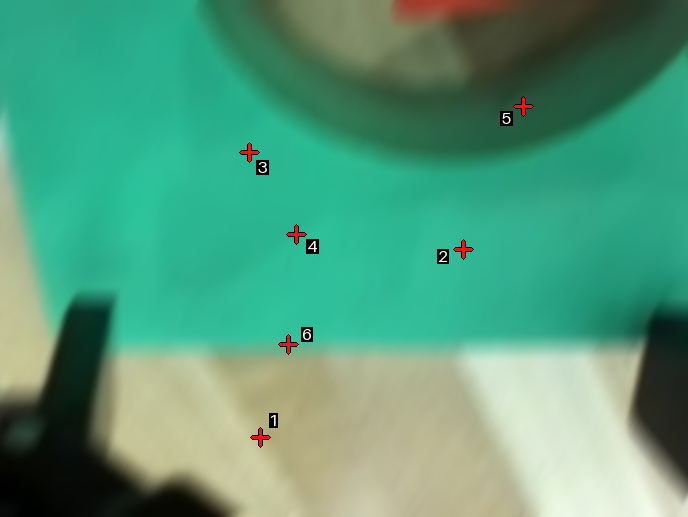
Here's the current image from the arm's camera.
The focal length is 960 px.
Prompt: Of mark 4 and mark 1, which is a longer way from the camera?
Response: mark 1

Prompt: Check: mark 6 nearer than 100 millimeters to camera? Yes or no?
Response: No.

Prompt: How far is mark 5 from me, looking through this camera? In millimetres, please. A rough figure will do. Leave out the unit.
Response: 171

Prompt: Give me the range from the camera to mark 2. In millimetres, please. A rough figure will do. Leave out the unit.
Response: 164

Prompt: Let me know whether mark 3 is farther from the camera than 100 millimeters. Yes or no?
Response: Yes.

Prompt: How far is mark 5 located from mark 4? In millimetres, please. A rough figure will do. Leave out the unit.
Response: 45

